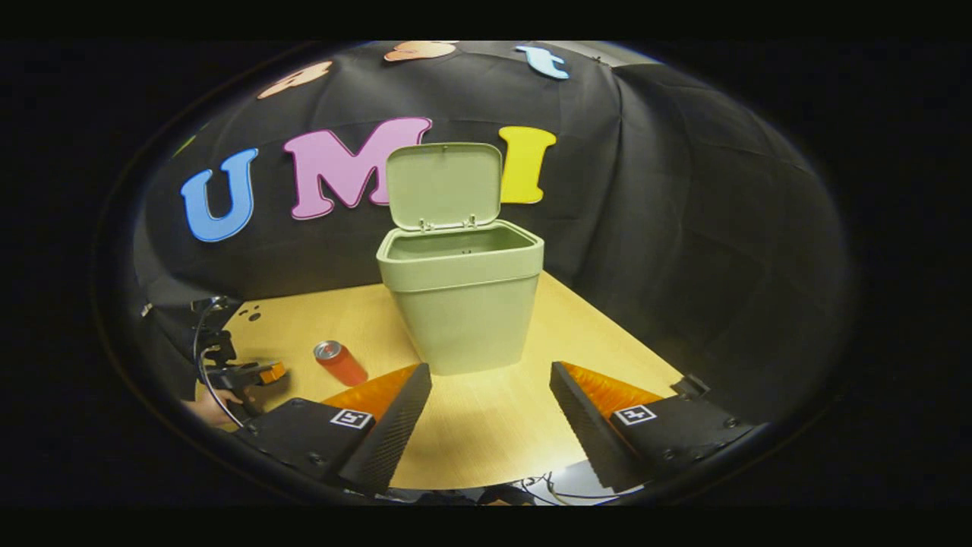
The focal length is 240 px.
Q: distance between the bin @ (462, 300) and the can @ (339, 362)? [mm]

about 247 mm

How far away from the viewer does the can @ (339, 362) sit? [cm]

about 32.2 cm

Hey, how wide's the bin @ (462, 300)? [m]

about 0.208 m

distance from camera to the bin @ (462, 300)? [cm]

about 30.4 cm

